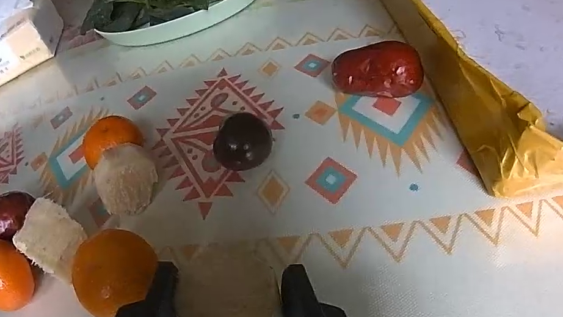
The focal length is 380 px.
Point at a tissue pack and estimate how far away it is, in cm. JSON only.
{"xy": [27, 40], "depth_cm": 31.5}
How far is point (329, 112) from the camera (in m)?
0.182
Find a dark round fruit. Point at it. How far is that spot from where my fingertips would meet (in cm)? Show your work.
Where the fingertips would meet: at (230, 280), depth ≈ 12.9 cm
Dark round fruit: at (244, 139), depth ≈ 15.9 cm
Forward = object depth - fingertip depth = 15.9 - 12.9 = 3.0 cm
Right of the fingertips ≈ 0.6 cm
Down from the fingertips ≈ -5.3 cm
Distance = √(forward² + right² + down²) = √(3.0² + 0.6² + (-5.3)²) = 6.1 cm
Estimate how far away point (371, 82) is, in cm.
16.6
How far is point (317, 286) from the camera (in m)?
0.128
